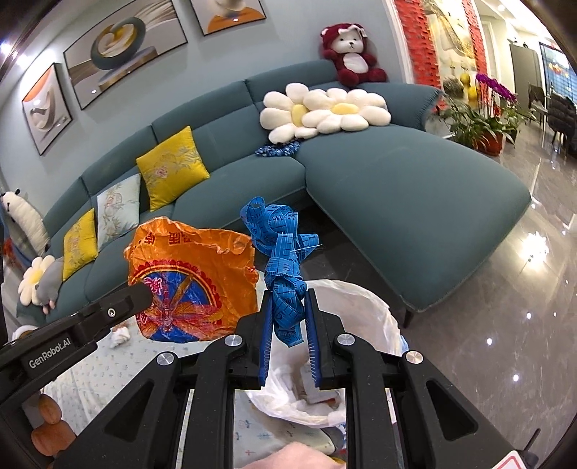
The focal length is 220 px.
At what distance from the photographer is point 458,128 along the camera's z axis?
3.503 feet

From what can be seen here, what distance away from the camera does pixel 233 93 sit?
1237mm

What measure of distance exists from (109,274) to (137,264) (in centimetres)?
113.9

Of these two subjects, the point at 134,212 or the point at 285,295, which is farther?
the point at 134,212

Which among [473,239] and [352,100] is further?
[352,100]

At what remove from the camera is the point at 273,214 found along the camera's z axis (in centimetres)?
12.7

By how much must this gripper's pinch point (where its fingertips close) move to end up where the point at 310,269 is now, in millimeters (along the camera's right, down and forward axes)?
(97, 87, 915)

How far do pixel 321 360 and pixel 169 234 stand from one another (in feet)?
0.433

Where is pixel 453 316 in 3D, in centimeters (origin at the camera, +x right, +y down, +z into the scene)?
(62.4, 28.2, 65.1)

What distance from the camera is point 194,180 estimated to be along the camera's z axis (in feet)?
3.778

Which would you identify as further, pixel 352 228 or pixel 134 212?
pixel 134 212

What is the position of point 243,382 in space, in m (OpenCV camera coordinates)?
(-0.016, 0.049, 0.067)

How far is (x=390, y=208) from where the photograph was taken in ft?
1.893

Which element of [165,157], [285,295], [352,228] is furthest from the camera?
[165,157]

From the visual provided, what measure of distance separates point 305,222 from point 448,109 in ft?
4.382

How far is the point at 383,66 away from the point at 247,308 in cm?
189.3

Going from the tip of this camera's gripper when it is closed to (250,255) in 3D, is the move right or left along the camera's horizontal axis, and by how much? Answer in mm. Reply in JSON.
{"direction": "left", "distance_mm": 27}

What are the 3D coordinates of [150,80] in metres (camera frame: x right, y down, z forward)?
(-0.984, -1.149, 1.039)

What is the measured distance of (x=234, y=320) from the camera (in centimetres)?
13.2

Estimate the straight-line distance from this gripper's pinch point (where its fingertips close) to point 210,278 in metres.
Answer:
0.058

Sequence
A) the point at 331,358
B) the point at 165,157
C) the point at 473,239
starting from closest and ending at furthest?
the point at 331,358, the point at 473,239, the point at 165,157

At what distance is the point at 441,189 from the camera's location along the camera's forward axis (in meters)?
0.561

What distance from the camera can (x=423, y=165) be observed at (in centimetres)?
65.8

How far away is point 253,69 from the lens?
1.262m

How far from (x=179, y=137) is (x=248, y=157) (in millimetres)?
463

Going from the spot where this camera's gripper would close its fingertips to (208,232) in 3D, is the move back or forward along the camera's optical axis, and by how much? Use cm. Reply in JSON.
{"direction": "forward", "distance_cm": 2.1}

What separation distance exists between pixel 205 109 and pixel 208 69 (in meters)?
0.351
